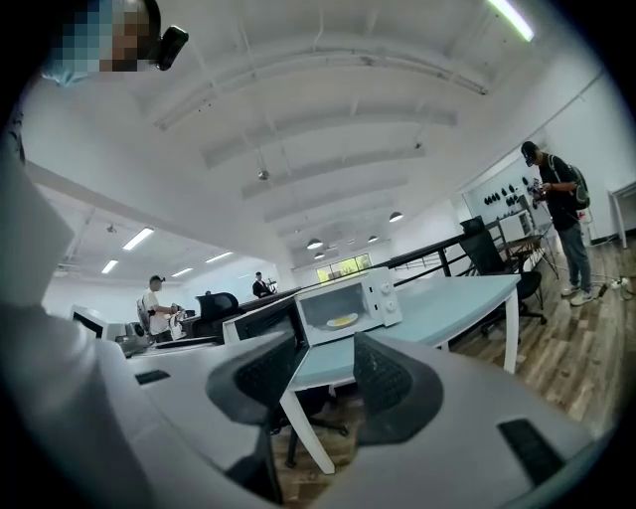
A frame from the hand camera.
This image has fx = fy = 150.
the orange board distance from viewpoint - not visible
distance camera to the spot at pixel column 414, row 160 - 3.66 metres
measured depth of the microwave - 0.87 metres
